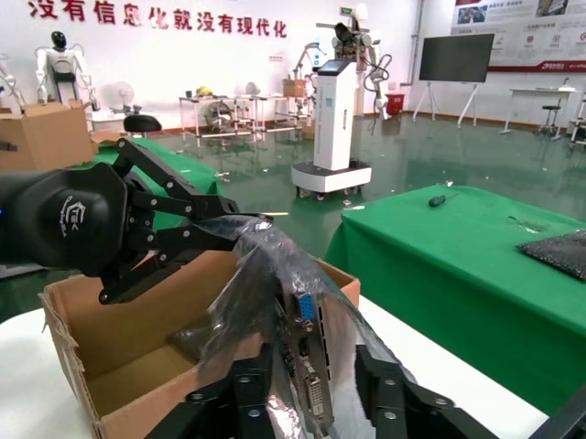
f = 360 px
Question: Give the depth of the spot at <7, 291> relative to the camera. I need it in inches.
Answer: The camera sees the spot at <7, 291> at a depth of 81 in.

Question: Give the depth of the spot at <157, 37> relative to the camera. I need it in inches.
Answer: The camera sees the spot at <157, 37> at a depth of 206 in.

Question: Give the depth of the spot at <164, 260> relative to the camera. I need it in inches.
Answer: The camera sees the spot at <164, 260> at a depth of 9 in.

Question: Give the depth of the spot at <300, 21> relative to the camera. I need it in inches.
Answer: The camera sees the spot at <300, 21> at a depth of 242 in.

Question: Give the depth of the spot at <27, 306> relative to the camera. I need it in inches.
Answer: The camera sees the spot at <27, 306> at a depth of 76 in.

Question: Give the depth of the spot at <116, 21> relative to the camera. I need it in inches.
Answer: The camera sees the spot at <116, 21> at a depth of 195 in.

